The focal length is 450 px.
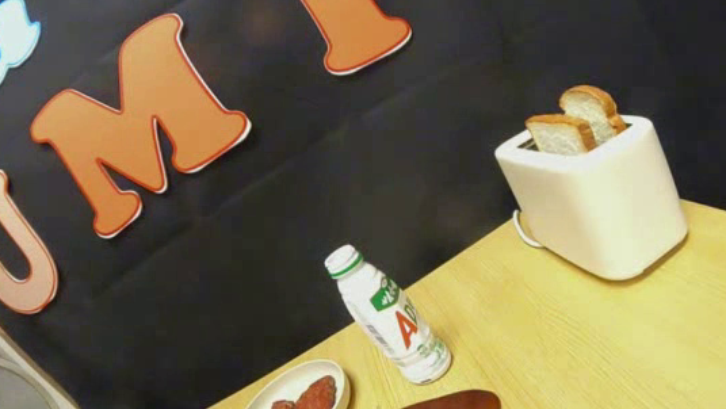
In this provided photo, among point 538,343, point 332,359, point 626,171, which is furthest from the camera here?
point 332,359

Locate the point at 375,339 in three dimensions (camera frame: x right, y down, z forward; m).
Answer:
(0.011, 0.160, 0.434)

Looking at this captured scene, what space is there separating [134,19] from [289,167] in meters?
0.430

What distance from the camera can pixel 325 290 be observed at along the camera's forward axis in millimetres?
758

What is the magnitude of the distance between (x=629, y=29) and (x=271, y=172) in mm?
760

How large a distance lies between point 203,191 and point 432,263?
428 millimetres

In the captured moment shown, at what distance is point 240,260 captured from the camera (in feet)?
2.400

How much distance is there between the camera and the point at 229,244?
0.724 metres

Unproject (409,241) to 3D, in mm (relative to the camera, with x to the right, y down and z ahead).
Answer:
(82, 74, 753)

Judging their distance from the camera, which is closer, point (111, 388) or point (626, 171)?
point (626, 171)

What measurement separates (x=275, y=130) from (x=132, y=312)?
479 millimetres

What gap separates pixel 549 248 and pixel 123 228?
69.6cm

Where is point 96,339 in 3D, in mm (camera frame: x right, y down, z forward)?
(-568, 298, 738)

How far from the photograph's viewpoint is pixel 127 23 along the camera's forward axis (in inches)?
24.58

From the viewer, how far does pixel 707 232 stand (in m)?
0.357

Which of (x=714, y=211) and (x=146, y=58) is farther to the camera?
(x=146, y=58)

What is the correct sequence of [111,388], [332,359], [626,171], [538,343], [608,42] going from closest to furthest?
[626,171], [538,343], [332,359], [608,42], [111,388]

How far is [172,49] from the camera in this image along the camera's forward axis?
644 millimetres

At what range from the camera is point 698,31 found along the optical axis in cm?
53.7

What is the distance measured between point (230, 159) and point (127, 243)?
0.263 metres

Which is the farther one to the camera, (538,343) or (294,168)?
(294,168)

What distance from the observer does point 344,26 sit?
669mm

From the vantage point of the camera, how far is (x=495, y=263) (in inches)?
23.59
